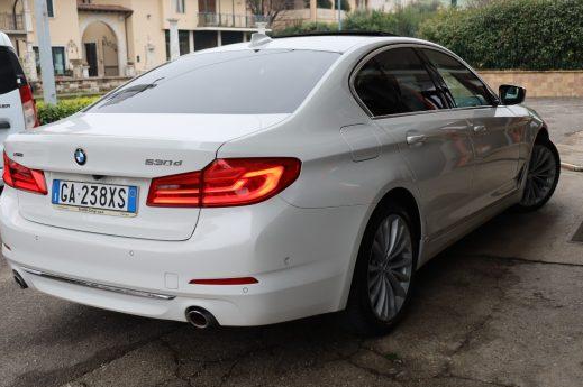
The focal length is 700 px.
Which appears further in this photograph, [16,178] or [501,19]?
[501,19]

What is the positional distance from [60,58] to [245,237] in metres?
43.4

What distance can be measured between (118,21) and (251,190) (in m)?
48.8

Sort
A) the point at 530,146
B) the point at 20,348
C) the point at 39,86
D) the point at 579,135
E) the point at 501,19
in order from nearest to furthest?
the point at 20,348
the point at 530,146
the point at 579,135
the point at 501,19
the point at 39,86

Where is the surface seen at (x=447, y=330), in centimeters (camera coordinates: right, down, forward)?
(85, 75, 382)

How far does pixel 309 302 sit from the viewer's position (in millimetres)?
3129

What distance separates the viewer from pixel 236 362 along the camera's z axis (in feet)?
11.3

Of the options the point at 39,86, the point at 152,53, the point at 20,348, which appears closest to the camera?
the point at 20,348

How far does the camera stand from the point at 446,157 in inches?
167

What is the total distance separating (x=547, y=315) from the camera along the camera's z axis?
4.01 m

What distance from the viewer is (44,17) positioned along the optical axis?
13.0 metres

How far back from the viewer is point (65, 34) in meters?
43.1

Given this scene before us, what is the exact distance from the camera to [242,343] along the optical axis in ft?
12.1

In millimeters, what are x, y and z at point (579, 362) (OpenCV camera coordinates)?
(1384, 817, 3377)

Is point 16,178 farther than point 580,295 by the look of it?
No

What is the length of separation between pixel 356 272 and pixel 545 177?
3.77 m

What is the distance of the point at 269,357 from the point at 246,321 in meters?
0.60

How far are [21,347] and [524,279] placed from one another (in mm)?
3134

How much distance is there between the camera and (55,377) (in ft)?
10.9

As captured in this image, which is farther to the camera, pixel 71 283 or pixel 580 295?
pixel 580 295

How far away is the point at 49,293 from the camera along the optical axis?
343cm

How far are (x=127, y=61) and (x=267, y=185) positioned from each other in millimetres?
48388

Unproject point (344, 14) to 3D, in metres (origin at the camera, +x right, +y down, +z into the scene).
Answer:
(5.08, -17.31, 67.85)
